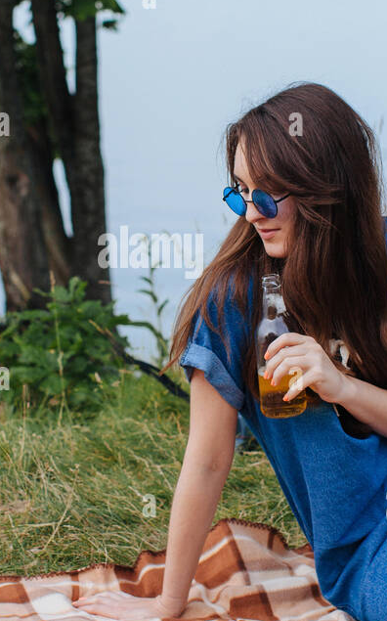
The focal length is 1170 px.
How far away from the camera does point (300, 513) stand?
10.8ft

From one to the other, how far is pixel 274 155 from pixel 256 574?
1.41 meters

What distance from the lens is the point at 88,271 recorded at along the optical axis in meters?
9.16

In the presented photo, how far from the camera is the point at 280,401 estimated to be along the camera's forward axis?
2.99m

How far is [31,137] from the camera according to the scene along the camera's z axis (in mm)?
9343

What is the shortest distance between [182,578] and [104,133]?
9.86 m

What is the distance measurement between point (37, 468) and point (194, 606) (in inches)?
51.9

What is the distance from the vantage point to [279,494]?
4338 millimetres

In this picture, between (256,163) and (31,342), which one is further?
(31,342)

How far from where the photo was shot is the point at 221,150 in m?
3.08

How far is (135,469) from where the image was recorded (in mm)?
4580

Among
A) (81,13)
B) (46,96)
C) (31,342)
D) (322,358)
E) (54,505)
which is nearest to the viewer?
(322,358)

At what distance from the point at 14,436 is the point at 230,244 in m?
1.99

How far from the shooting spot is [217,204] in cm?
603

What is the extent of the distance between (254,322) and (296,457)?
1.27 feet

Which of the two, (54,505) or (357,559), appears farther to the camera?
(54,505)

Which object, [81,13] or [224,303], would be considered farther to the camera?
[81,13]

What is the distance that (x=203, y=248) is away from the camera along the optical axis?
5147 mm

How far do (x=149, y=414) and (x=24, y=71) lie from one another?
5.37 m

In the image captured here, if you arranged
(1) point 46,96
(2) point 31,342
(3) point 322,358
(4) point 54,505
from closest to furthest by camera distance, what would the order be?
(3) point 322,358, (4) point 54,505, (2) point 31,342, (1) point 46,96

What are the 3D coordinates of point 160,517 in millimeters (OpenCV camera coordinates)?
(-117, 737, 4174)

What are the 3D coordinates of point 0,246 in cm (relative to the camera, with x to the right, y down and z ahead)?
(-136, -45, 819)

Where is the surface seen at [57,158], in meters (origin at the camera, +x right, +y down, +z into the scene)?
(-1.11, -1.24, 9.50)
